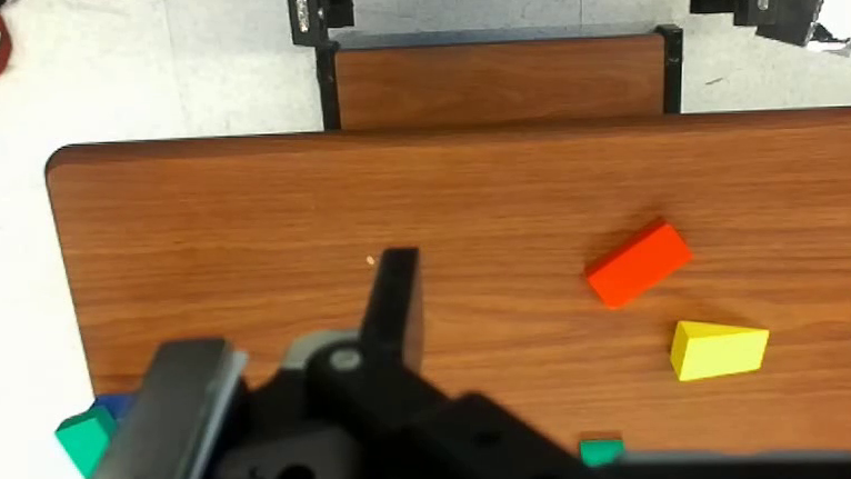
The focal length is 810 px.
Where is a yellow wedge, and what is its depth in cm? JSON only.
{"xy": [720, 351], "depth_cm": 52.2}
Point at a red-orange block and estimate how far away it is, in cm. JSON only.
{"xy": [640, 262], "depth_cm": 50.1}
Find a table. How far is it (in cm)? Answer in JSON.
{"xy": [241, 227], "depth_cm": 49.9}
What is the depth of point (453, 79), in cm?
112.4
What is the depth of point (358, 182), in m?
0.491
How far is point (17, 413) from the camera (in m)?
1.480
